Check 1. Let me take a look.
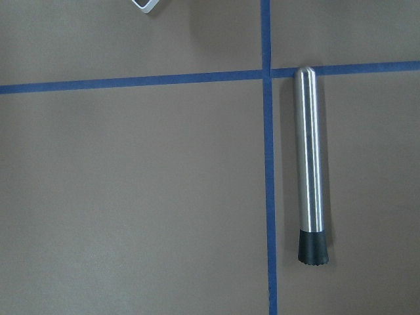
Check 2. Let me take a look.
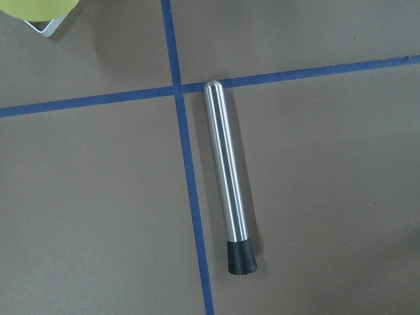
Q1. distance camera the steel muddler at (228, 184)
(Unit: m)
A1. Around 0.332 m.

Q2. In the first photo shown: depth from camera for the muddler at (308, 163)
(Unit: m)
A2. Around 0.327 m.

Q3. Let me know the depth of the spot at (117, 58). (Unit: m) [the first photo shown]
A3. Around 0.344 m.

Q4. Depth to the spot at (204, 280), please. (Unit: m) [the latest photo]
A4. Around 0.351 m.

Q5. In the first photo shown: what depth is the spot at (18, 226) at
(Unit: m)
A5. Around 0.374 m.

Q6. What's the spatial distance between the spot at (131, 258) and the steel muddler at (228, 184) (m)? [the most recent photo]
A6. Around 0.138 m.

